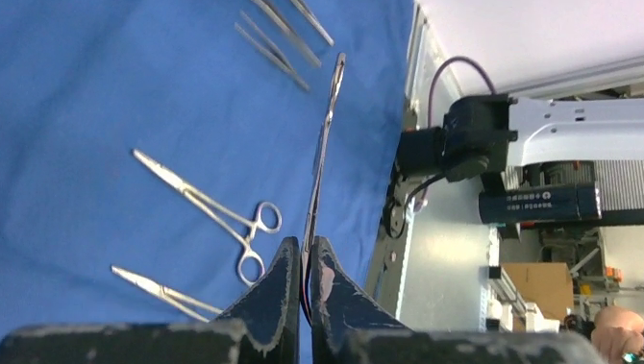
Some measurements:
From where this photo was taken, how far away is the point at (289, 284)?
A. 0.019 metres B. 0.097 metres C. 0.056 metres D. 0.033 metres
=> B. 0.097 metres
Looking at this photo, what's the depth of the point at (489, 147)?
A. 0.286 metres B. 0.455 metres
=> B. 0.455 metres
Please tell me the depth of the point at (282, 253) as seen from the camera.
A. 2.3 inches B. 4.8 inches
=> B. 4.8 inches
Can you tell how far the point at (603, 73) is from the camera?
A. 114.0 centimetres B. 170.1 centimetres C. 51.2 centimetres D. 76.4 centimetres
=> D. 76.4 centimetres
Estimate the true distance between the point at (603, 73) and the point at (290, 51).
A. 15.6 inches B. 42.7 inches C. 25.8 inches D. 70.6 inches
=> C. 25.8 inches
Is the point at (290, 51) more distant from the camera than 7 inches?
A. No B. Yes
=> B. Yes
